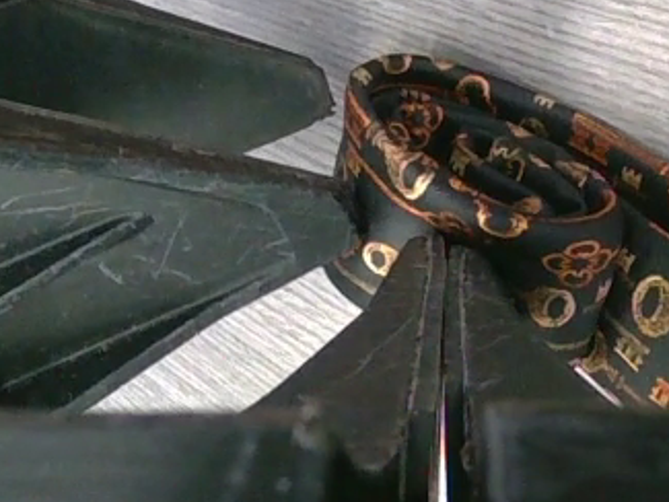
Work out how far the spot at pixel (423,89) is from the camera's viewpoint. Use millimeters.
163
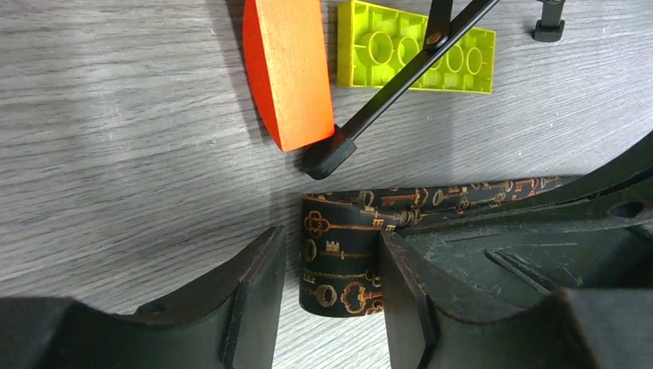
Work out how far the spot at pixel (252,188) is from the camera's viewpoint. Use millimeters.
147
